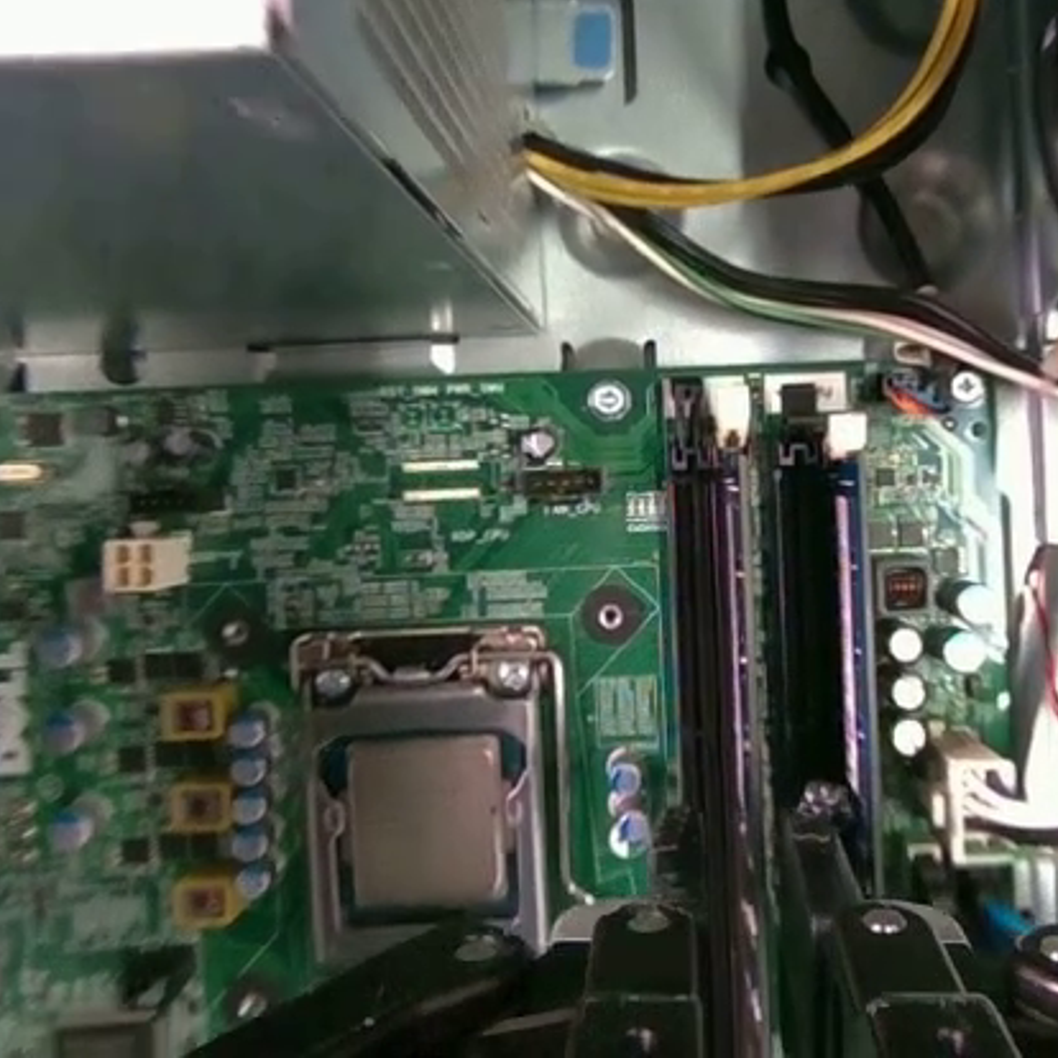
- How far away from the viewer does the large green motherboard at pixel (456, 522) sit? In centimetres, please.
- Roughly 20.4 centimetres.
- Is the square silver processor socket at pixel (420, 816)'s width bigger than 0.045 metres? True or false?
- False.
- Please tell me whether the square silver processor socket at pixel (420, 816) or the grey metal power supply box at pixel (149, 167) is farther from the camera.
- The square silver processor socket.
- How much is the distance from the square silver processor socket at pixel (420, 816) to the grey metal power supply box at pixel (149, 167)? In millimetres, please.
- Roughly 147 millimetres.
